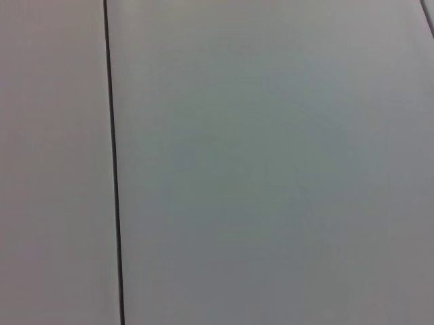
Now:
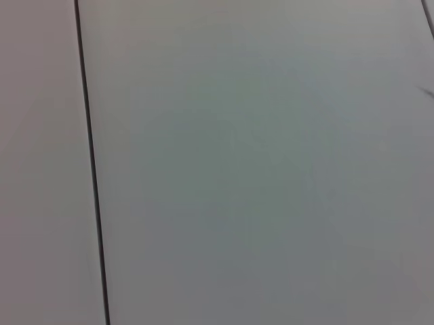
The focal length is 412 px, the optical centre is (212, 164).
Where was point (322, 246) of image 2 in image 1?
[345, 302]
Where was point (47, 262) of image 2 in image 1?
[69, 308]
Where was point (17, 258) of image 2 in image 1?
[40, 304]
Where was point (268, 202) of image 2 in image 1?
[289, 253]
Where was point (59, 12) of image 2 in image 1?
[93, 66]
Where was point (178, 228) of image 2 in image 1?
[199, 278]
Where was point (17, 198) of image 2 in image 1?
[45, 243]
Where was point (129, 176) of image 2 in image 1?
[152, 223]
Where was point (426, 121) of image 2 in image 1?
out of view
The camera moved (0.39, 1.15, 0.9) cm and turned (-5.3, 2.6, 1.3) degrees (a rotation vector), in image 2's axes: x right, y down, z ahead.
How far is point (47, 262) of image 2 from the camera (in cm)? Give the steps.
Same point in image 1: (69, 308)
Lens distortion: small
Corrected for the turn = (69, 308) rotated by (5.3, -2.6, -1.3) degrees = (55, 272)
Shift in y = 272 - 262 = 10 px
Pixels from centre = 272 - 164 = 108 px
Depth = (focal length · move down - pixels from centre · move ahead) / shift = (412 · 1.15 - 108 · 0.9) / 10 = (473.8 - 97.2) / 10 = 376.6 / 10 = 37.7 cm
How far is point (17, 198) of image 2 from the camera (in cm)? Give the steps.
Same point in image 1: (45, 243)
Lens distortion: small
Corrected for the turn = (45, 243) rotated by (5.3, -2.6, -1.3) degrees = (27, 209)
Shift in y = 209 - 198 = 11 px
Pixels from centre = 209 - 164 = 45 px
Depth = (focal length · move down - pixels from centre · move ahead) / shift = (412 · 1.15 - 45 · 0.9) / 11 = (473.8 - 40.5) / 11 = 433.3 / 11 = 39.4 cm
